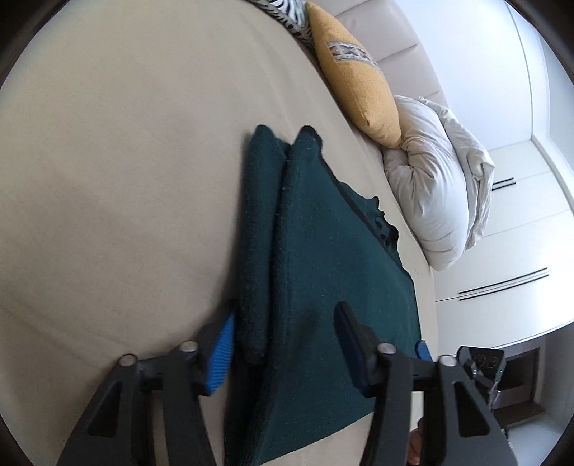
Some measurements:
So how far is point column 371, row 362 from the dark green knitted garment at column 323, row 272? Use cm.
8.7
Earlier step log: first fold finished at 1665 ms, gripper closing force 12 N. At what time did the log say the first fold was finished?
1665 ms
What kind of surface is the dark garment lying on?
It is lying on a flat surface covered with a plain beige sheet, which looks like a bed.
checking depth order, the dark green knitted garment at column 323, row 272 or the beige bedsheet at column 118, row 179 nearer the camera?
beige bedsheet
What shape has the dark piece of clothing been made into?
It has been folded into a long, roughly rectangular bundle.
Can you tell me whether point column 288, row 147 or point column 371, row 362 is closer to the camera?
point column 371, row 362
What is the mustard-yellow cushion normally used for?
It is normally used for resting against or for decorating a bed or sofa.
